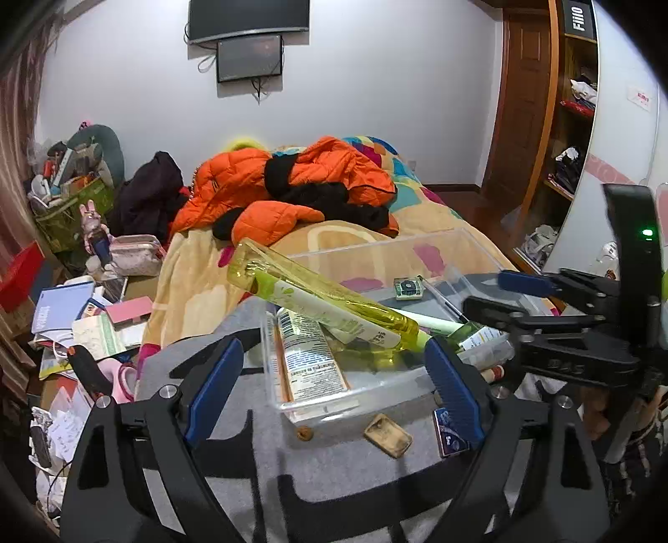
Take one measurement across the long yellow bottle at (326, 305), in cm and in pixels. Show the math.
True size ≈ 3.5 cm
Opposite edges: (319, 321), (337, 283)
Size in the image = √((337 − 319)² + (321 − 283)²) = 42 px
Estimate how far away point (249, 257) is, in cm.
18.8
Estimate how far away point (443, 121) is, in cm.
173.6
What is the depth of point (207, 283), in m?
0.529
